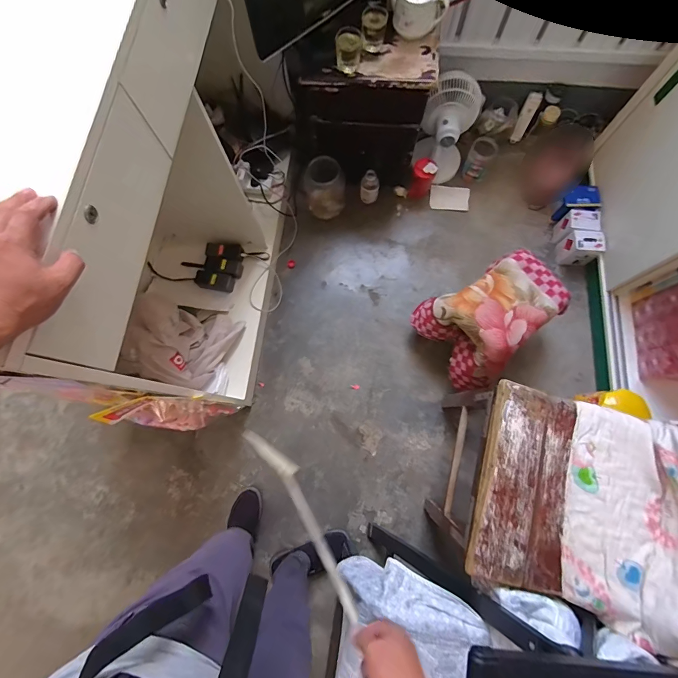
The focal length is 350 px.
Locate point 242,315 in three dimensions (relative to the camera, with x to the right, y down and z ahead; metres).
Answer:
(-0.356, -0.086, 1.284)

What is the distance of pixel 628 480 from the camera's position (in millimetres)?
787

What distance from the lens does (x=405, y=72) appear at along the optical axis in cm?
104.1

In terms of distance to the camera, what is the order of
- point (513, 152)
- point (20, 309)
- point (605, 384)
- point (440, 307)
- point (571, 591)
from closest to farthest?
point (20, 309), point (571, 591), point (440, 307), point (605, 384), point (513, 152)

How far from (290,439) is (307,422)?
8.7 centimetres

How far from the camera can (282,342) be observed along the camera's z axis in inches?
53.90

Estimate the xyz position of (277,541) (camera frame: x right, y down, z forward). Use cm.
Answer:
(-21.3, 69.9, 120.2)

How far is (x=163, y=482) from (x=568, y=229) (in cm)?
181.2

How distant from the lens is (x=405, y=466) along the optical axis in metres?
1.25

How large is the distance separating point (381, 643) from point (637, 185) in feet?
5.08

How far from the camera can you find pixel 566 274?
1.45 metres

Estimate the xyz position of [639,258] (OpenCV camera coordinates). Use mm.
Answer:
(1045, -282, 1212)

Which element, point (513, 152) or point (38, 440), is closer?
point (38, 440)

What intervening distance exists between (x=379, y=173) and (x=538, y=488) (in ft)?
3.94

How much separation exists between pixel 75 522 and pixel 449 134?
2.00m

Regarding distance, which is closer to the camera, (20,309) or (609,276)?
(20,309)

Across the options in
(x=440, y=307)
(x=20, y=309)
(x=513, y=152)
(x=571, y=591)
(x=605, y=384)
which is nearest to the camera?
(x=20, y=309)

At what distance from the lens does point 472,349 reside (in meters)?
1.14

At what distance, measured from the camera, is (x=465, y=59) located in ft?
4.23

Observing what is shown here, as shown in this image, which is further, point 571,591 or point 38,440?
point 38,440

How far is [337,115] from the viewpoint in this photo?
115.6 centimetres

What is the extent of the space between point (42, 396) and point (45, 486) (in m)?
0.34

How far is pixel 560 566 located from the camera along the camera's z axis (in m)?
0.76
